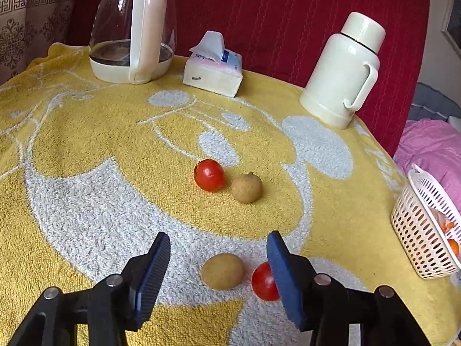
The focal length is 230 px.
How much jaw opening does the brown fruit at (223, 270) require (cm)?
About 3.0 cm, judging by the image.

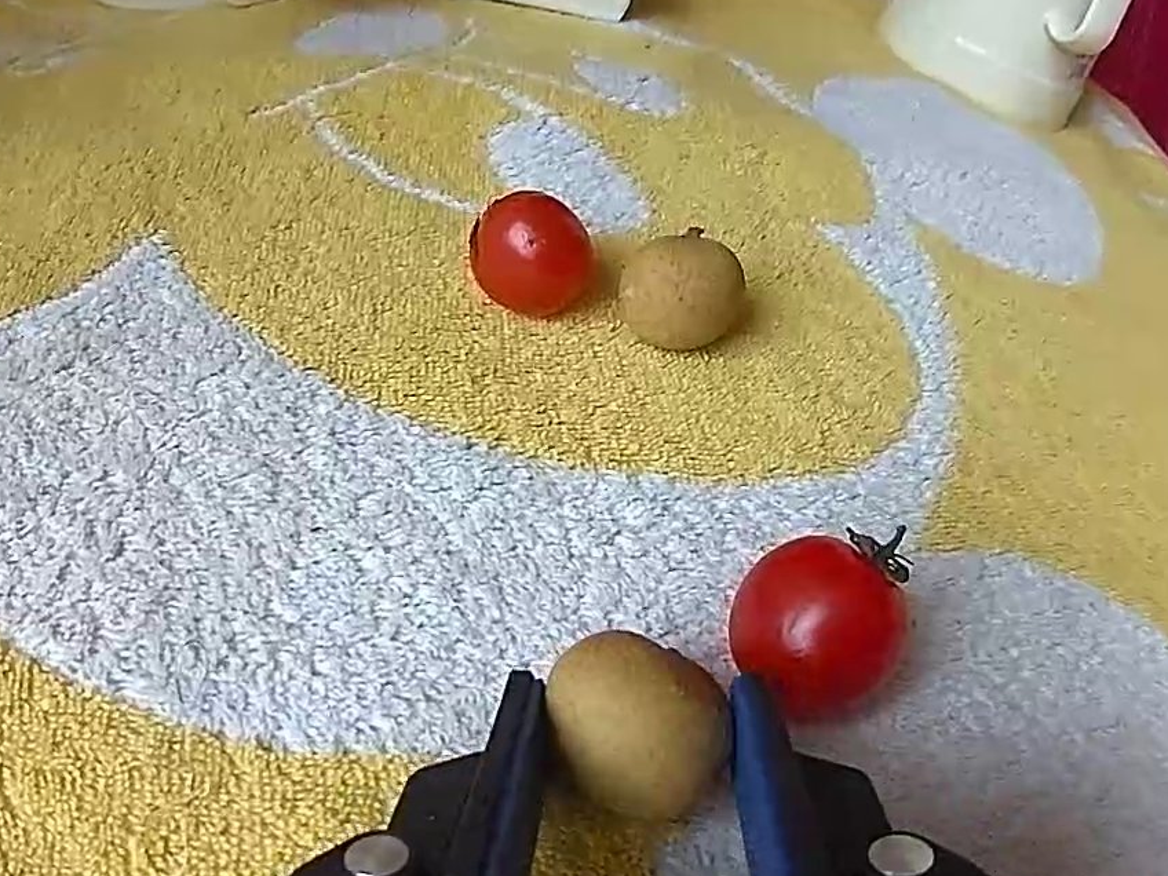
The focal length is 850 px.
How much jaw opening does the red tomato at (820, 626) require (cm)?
About 2.9 cm, judging by the image.

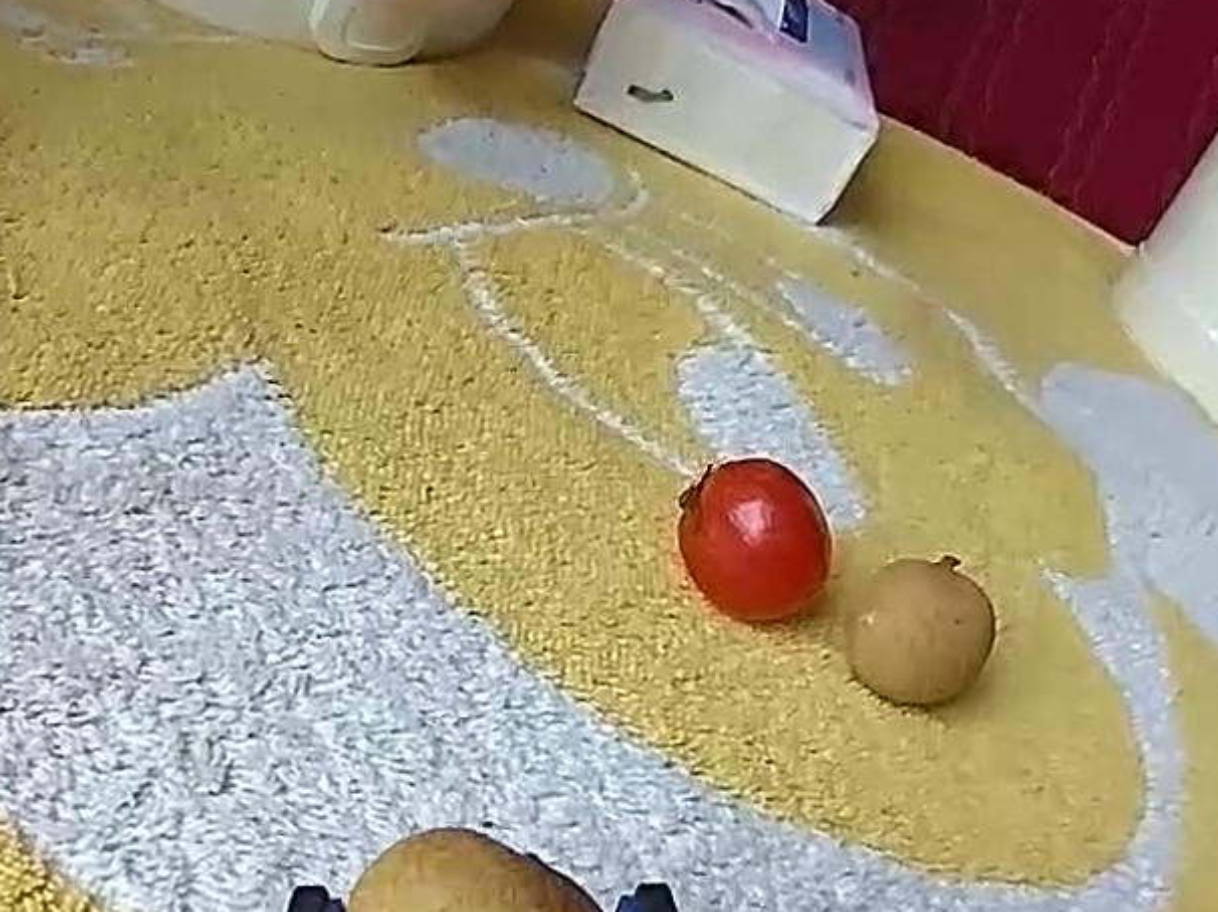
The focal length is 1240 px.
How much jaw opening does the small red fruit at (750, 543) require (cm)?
About 2.8 cm, judging by the image.

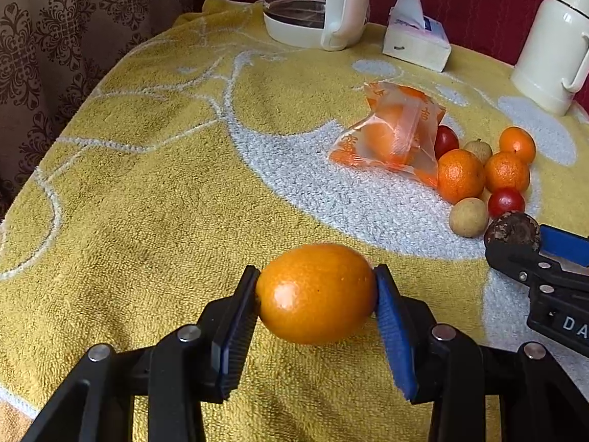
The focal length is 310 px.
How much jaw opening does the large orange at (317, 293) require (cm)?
About 4.0 cm, judging by the image.

